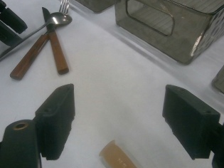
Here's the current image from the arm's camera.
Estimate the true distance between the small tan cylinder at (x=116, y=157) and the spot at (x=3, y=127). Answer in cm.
14.1 cm
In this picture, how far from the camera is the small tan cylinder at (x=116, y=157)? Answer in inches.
5.6 in
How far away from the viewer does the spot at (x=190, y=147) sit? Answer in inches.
3.0 in
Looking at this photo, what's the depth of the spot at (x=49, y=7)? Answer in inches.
13.5 in
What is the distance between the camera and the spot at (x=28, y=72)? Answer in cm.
22.9 cm
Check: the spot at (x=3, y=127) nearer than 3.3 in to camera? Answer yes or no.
No
